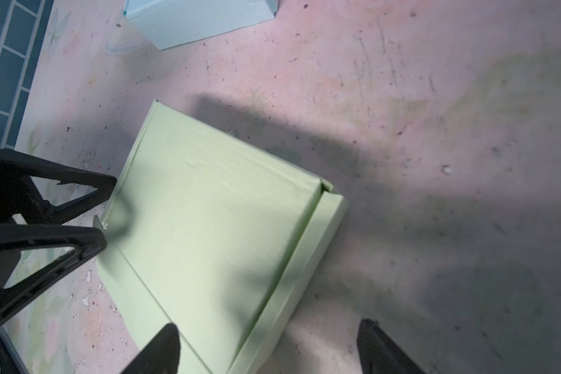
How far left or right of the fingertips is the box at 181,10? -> left: 6.9 centimetres
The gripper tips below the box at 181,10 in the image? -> yes
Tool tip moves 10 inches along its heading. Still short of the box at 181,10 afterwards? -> no
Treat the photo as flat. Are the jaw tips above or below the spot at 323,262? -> below
